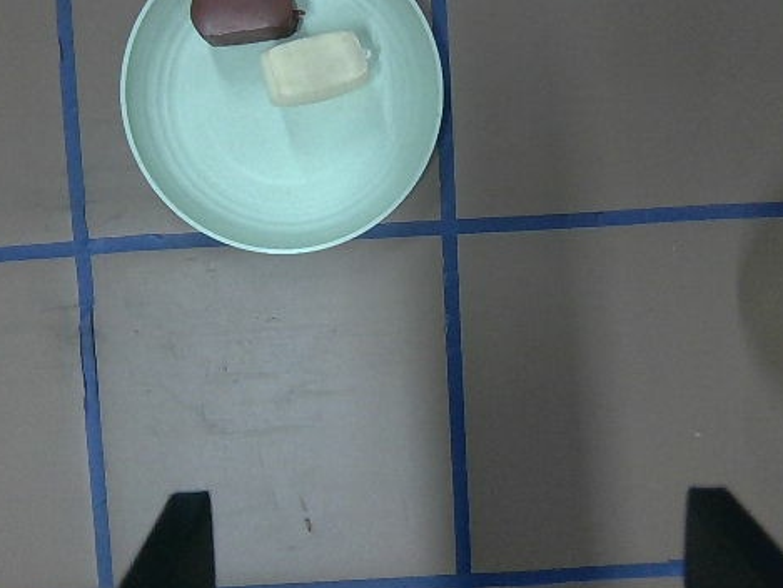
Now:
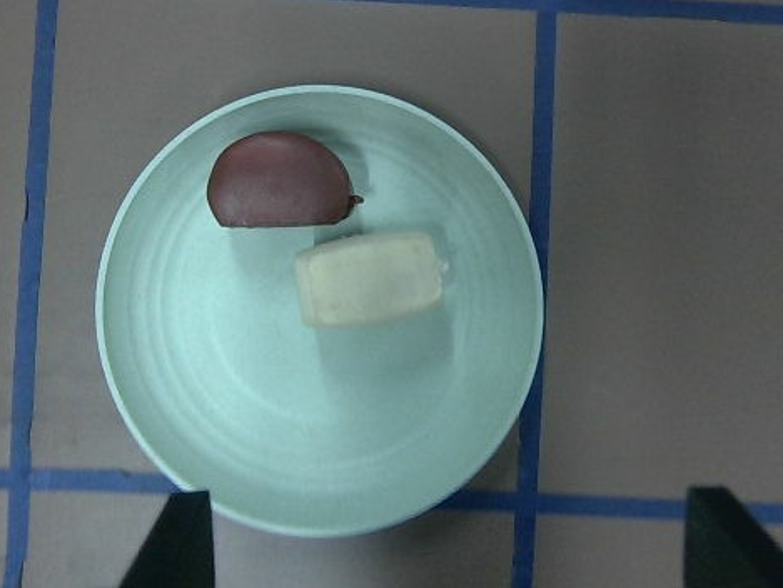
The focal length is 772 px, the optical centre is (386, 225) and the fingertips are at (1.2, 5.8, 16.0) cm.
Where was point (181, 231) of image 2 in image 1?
[176, 54]
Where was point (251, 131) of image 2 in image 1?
out of view
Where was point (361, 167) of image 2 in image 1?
out of view
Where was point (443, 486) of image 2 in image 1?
[383, 210]
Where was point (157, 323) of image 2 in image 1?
[167, 123]
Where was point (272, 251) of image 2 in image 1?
[246, 63]
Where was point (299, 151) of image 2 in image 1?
out of view
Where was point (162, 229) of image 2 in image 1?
[163, 53]
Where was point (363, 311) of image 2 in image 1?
[311, 86]
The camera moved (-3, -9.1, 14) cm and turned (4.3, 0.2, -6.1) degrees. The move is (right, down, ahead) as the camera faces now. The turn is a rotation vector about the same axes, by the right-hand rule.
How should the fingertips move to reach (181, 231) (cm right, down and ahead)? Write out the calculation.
Same point in image 1: (176, 54)
Lens distortion: small
Without the rotation = (176, 54) rotated by (-4.3, -0.2, 6.1) degrees = (192, 93)
Shift in y = 93 − 231 = -138 px
Pixels from centre = 93 − 225 = -132 px
Depth = (focal length × move down − pixels from centre × move ahead) ÷ shift = (772 × (-9.1) − (-132) × 14) ÷ (-138) = (-7025.2 − (-1848)) ÷ (-138) = -5177.2 ÷ (-138) = 37.5 cm
Right of the camera = (x − centre x) × depth ÷ focal length = (181 − 386) × 37.5 ÷ 772 = -10.0 cm
Down from the camera = (y − centre y) × depth ÷ focal length = (231 − 225) × 37.5 ÷ 772 = 0.3 cm
From the fingertips = (right, down, depth) − fingertips = (-10.0, 0.3, 37.5) − (1.2, 5.8, 16.0) = (-11.2, -5.5, 21.5) cm
Is that point where the fingertips would close? no
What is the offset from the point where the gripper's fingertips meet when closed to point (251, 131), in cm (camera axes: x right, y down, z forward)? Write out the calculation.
Same point in image 1: out of view, so can't triangulate
Estimated depth ≈ 36.1 cm
Right of the camera = (x − centre x) × depth ÷ focal length = (251 − 386) × 36.1 ÷ 772 = -6.3 cm
Down from the camera = (y − centre y) × depth ÷ focal length = (131 − 225) × 36.1 ÷ 772 = -4.4 cm
From the fingertips = (right, down, depth) − fingertips = (-6.3, -4.4, 36.1) − (1.2, 5.8, 16.0) = (-7.5, -10.2, 20.1) cm
Is that point where the fingertips would close? no
